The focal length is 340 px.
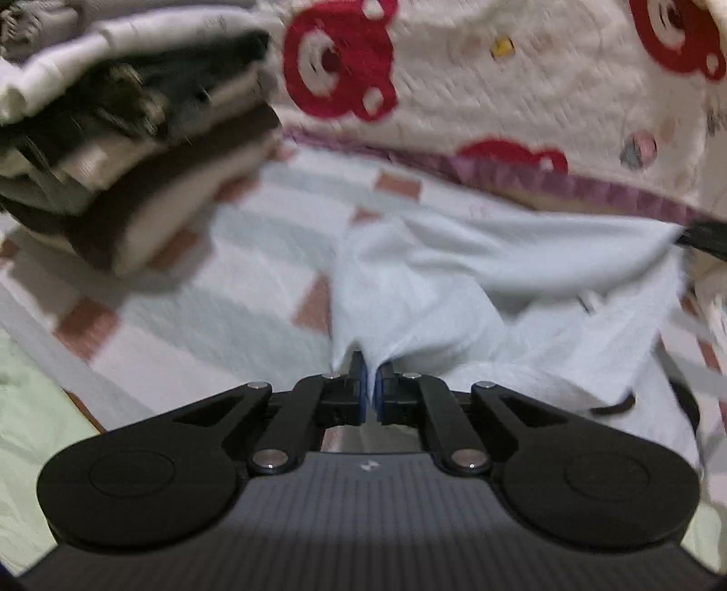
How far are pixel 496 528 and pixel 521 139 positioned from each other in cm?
54.5

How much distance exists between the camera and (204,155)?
30.8 centimetres

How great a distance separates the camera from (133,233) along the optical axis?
0.23 metres

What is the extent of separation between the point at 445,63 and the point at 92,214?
0.48 meters

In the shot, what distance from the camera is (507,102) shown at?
436 millimetres

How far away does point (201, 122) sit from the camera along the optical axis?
273mm

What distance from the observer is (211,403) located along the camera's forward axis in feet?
0.26

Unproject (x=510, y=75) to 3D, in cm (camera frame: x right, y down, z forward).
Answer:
(21.2, -31.2, 40.9)

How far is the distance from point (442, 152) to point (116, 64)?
0.48 m

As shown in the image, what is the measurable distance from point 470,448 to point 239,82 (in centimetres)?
36.5

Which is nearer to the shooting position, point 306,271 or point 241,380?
point 241,380

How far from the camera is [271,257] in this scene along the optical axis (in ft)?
1.04

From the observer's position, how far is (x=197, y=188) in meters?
0.31

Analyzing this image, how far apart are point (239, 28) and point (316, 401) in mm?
316

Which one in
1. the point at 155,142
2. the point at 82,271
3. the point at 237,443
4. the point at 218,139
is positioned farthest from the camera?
the point at 218,139

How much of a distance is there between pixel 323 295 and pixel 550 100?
445mm

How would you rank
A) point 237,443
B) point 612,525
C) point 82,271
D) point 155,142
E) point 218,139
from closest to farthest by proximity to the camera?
point 612,525
point 237,443
point 155,142
point 82,271
point 218,139

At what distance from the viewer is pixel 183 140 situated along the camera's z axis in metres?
0.27

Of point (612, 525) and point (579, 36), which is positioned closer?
point (612, 525)

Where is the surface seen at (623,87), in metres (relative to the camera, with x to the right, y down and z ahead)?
(0.399, -0.309, 0.353)

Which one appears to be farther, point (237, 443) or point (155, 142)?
point (155, 142)

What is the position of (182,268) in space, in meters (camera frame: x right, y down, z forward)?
(-0.170, -0.015, 0.280)

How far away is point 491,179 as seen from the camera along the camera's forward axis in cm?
52.0
